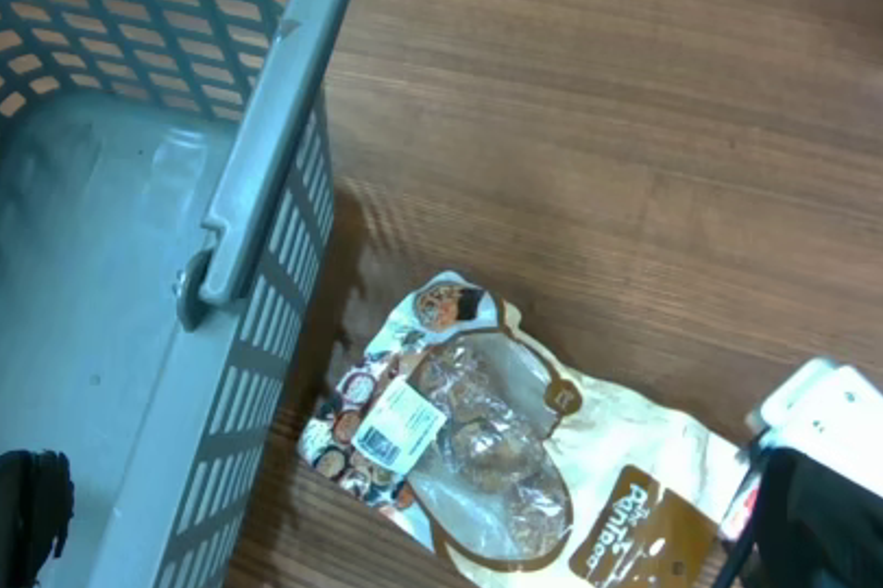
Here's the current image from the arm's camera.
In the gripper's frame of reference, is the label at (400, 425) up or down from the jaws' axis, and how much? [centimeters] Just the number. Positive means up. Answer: -21.1
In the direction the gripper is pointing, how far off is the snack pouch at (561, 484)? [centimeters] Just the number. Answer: 22.9
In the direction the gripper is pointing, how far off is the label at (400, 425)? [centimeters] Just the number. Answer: 25.6
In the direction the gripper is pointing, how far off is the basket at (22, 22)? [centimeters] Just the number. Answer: 35.1
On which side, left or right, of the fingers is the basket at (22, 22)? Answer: left
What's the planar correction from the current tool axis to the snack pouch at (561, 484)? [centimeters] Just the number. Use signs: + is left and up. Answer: (-9.0, -23.1)
